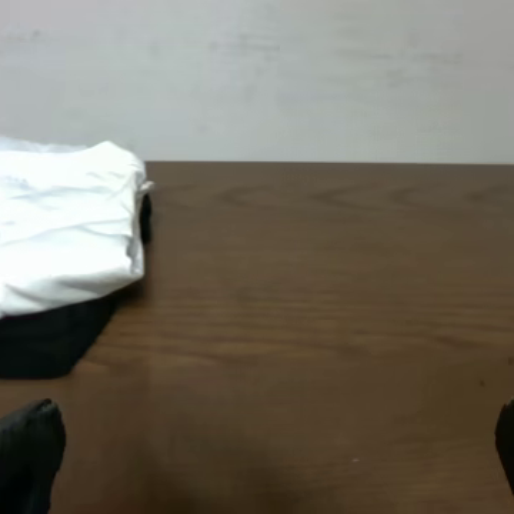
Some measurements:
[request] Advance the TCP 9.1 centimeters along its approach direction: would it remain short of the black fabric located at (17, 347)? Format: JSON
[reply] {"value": true}
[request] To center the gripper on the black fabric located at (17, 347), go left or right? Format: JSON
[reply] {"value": "left"}
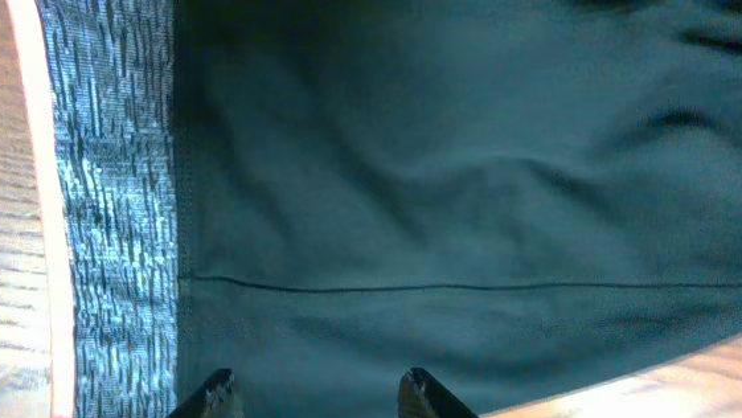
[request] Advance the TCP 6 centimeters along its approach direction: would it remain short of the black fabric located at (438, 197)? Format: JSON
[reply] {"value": true}
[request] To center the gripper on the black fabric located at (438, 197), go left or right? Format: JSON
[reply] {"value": "right"}
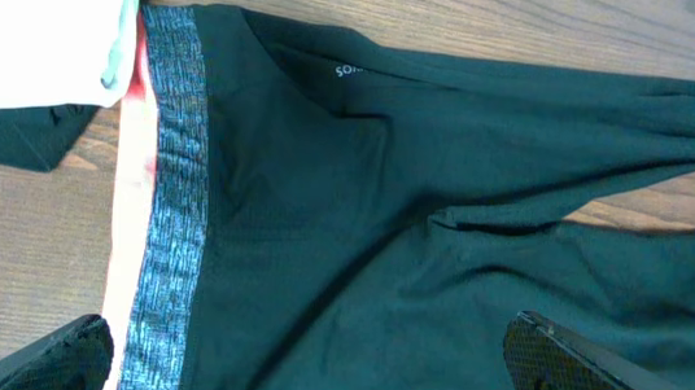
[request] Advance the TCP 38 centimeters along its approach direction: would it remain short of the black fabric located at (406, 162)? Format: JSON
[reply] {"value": false}
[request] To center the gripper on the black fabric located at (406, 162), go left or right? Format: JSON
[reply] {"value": "right"}
